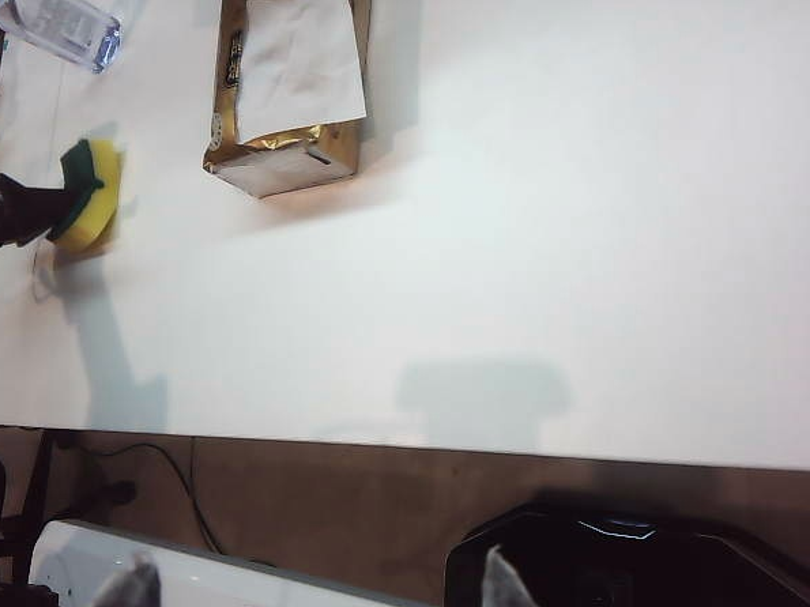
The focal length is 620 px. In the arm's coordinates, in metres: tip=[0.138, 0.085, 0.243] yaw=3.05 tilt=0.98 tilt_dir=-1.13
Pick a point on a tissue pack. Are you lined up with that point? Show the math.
Tissue pack: pixel (312, 154)
Going straight down, the gripper lands at: (676, 516)
Error right in the image ≈ -0.183 m
Error up in the image ≈ 0.207 m
Image right, in the arm's axes = (cos(yaw), sin(yaw)) = (cos(3.05), sin(3.05)) = (-0.996, 0.091)
Image up, in the arm's axes = (-sin(yaw), cos(yaw)) = (-0.091, -0.996)
Move = error right × image right + error up × image up = -0.183 × (-0.996, 0.091) + 0.207 × (-0.091, -0.996) = (0.163, -0.223) m
Target = tip + move = (0.138, 0.085) + (0.163, -0.223) = (0.301, -0.138) m
Distance to move = √(0.163² + (-0.223)²) = 0.276 m
Lined up (within 0.02 m)? 0.276 ≥ 0.02, so no
